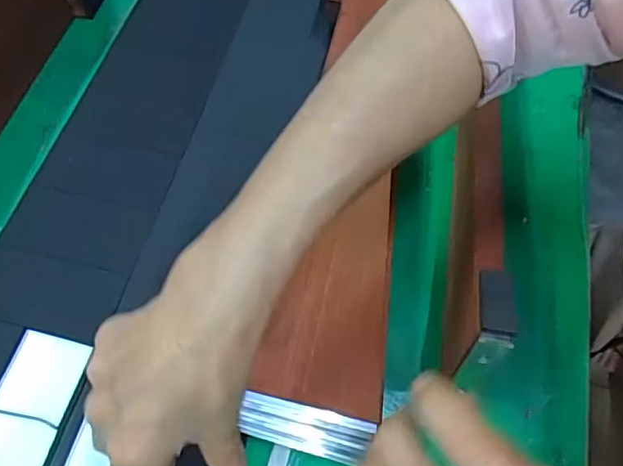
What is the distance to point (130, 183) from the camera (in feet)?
1.278

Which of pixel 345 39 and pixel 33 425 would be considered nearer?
pixel 33 425

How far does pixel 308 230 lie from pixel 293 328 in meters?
0.084

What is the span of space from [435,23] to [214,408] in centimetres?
17.9

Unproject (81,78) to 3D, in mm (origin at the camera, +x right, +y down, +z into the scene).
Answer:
(-189, -127, 454)

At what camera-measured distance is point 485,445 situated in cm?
21.3

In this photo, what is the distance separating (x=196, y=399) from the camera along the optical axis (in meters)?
0.225

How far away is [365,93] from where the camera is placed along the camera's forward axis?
0.234 meters

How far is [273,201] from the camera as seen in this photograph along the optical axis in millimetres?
225

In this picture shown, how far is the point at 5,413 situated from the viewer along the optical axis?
30.8 cm

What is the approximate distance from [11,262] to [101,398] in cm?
16.8

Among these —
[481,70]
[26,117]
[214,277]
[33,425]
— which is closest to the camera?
[214,277]

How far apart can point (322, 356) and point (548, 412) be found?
134 millimetres

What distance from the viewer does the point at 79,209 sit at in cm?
37.5

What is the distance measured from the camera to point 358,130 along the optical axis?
22.9 cm

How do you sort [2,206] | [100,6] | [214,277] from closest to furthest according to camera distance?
[214,277]
[2,206]
[100,6]

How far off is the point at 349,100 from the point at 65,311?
0.724ft

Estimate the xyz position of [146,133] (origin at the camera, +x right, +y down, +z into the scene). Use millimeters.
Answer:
(-124, -74, 416)

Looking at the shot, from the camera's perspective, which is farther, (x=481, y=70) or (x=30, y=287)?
(x=30, y=287)

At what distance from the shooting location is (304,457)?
304mm

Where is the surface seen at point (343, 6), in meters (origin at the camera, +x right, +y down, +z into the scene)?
(0.023, -0.170, 0.431)

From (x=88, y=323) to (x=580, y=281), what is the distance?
30.1cm

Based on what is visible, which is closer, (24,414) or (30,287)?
(24,414)
